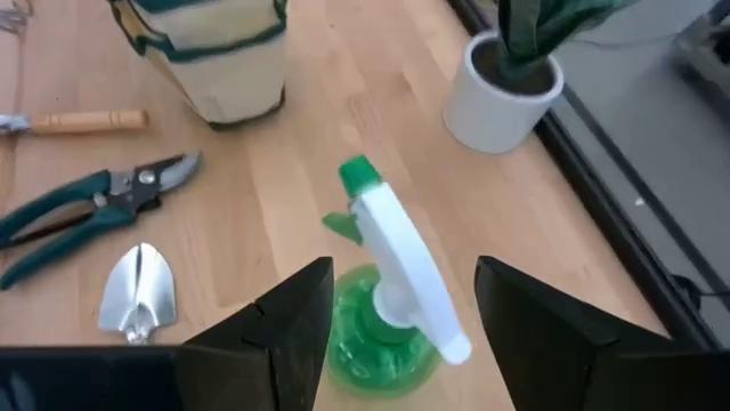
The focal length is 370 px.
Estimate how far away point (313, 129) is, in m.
0.367
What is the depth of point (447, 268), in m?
0.313
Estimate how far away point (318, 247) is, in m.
0.309
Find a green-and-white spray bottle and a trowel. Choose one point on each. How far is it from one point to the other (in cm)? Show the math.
Green-and-white spray bottle: at (368, 340), depth ~ 21.5 cm
Trowel: at (138, 301), depth ~ 26.5 cm
Offset across the image ~ 16.6 cm
Depth offset = 26.5 - 21.5 = 5.0 cm
Straight-line distance = sqrt(offset across the image**2 + depth offset**2) = sqrt(16.6**2 + 5.0**2) = 17.3 cm
